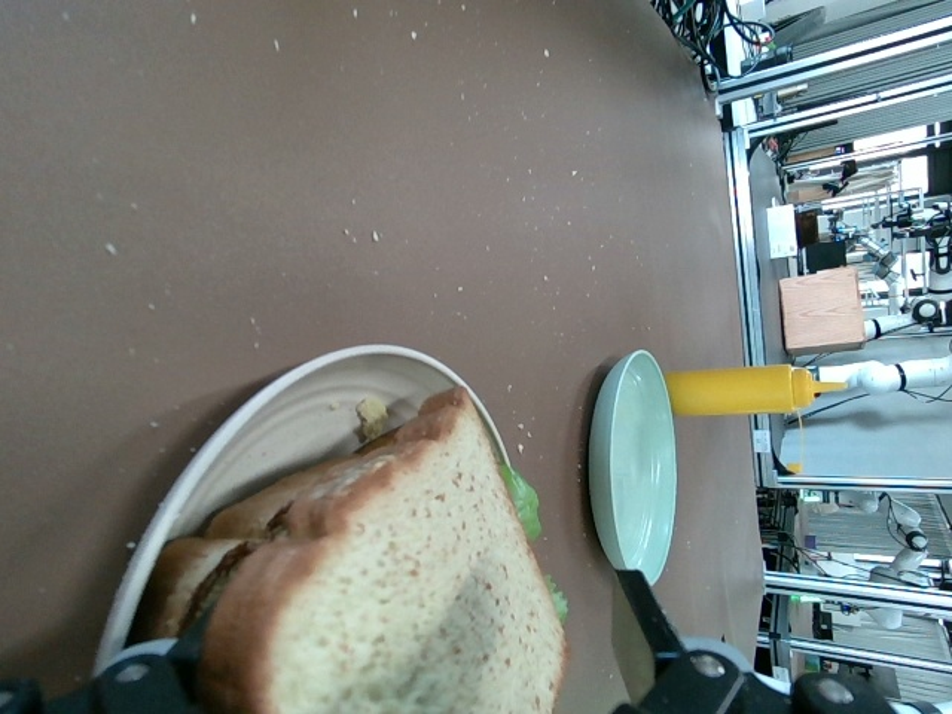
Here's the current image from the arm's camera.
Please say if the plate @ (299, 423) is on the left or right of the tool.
Left
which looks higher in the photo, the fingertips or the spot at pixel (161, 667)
The fingertips
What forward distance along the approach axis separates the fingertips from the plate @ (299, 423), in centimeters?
3.4cm
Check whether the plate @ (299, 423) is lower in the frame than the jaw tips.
No
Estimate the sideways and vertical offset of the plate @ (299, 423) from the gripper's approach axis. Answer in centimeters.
Left 5.1cm / up 3.9cm
